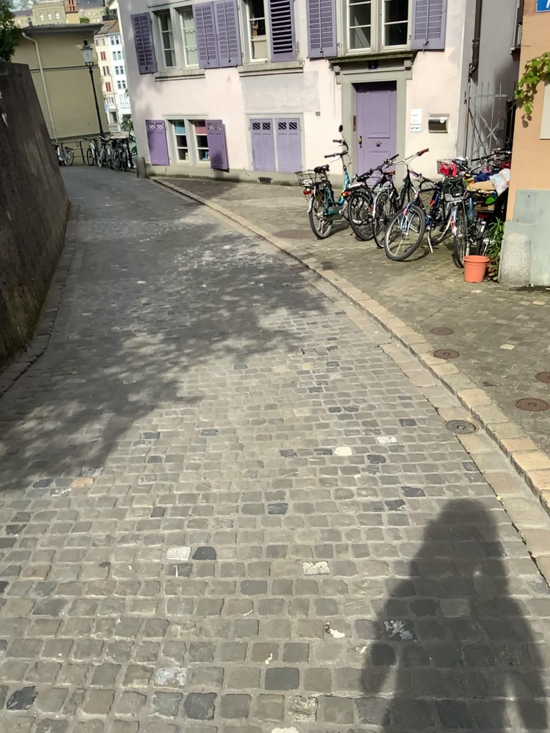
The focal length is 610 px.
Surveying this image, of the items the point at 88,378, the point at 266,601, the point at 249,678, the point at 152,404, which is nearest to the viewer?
the point at 249,678

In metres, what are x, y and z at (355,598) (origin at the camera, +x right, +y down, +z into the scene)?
(0.29, 0.86, 2.19)

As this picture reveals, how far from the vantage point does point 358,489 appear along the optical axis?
9.46 ft

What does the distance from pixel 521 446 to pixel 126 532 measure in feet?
6.55

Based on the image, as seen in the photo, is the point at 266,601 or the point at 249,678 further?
the point at 266,601

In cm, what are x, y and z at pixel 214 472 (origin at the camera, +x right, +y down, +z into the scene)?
(-29, 57, 306)

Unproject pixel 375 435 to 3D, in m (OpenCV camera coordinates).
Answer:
(0.56, 0.42, 3.39)

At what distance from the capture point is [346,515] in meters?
2.69

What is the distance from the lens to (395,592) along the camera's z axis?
2.21 metres

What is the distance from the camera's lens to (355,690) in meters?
1.82

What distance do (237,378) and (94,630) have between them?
233 centimetres

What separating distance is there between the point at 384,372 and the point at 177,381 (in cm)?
142

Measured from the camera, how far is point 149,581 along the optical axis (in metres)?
2.30

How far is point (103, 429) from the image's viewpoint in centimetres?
356

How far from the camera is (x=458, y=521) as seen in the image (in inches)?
103

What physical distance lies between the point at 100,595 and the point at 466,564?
138 cm

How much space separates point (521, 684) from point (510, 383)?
89.2 inches

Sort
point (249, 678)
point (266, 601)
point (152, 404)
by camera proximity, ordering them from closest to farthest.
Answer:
1. point (249, 678)
2. point (266, 601)
3. point (152, 404)

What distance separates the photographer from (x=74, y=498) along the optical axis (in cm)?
287

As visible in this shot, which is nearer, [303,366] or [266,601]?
[266,601]

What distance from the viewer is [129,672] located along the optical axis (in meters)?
1.89

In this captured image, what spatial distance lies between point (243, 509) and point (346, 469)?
1.97 feet
